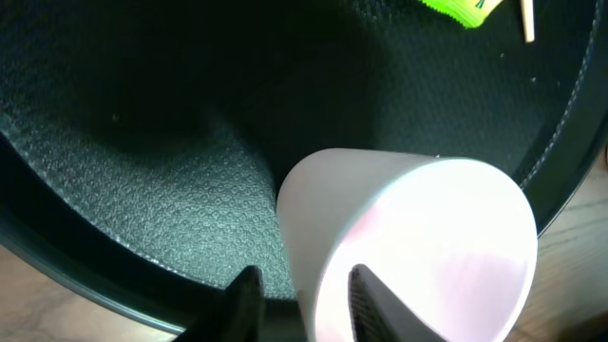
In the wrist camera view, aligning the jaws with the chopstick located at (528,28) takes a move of 0.129 m right and 0.068 m up.
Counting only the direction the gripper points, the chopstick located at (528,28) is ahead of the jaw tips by 0.124 m.
